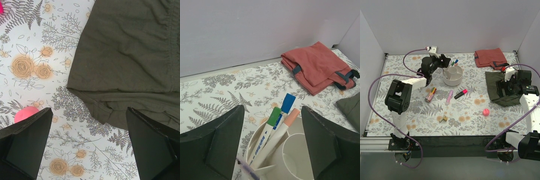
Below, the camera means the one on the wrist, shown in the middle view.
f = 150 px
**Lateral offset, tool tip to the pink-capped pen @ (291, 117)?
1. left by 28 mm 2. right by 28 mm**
2

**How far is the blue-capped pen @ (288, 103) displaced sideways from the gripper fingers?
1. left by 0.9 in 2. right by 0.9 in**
2

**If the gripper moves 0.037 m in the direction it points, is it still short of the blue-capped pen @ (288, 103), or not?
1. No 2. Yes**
2

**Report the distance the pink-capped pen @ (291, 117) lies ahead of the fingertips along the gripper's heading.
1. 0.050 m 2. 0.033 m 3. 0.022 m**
2

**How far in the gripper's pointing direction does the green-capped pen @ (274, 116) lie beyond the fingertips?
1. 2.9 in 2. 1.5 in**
2

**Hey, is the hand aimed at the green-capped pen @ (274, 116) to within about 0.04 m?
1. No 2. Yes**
1

